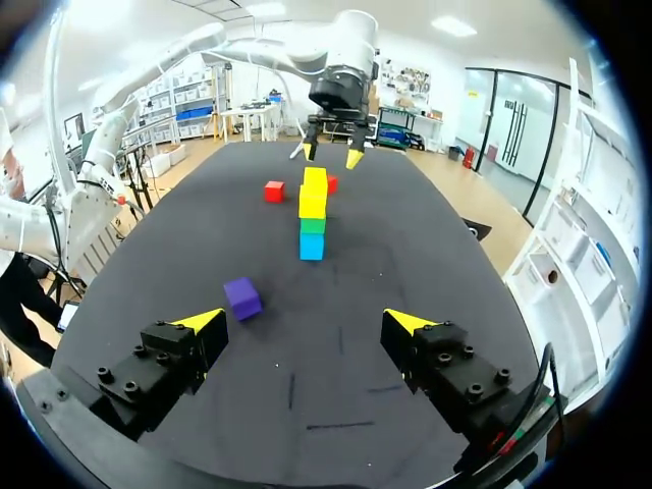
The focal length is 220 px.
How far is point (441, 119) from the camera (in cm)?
330.8
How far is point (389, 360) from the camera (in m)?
0.176
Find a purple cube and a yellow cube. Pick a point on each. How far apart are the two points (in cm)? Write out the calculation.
Purple cube: at (242, 297), depth ≈ 19.5 cm
Yellow cube: at (311, 199), depth ≈ 24.1 cm
Difference in the image plane ≈ 12.1 cm
Depth difference = 24.1 − 19.5 = 4.6 cm
Total distance = √(difference in the image plane² + depth difference²) = √(12.1² + 4.6²) = 12.9 cm
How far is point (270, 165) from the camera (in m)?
0.536
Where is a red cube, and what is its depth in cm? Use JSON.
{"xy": [275, 187], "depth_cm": 38.0}
